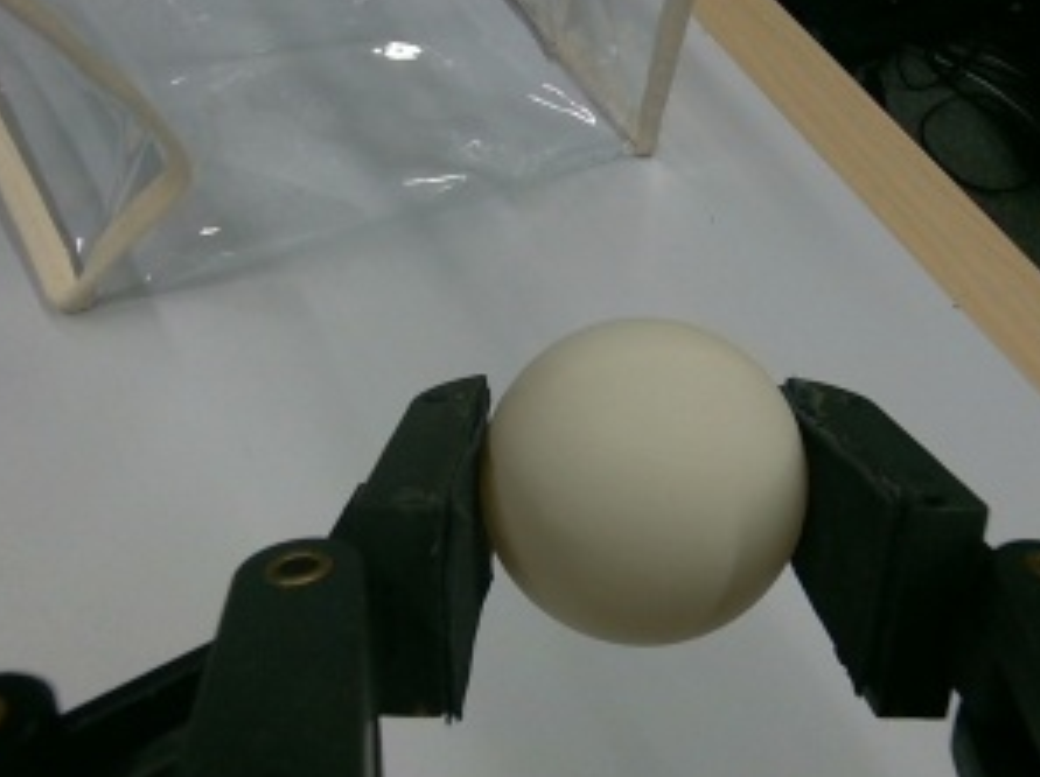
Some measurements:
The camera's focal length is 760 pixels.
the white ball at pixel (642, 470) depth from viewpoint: 0.08 m
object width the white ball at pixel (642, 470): 0.04 m
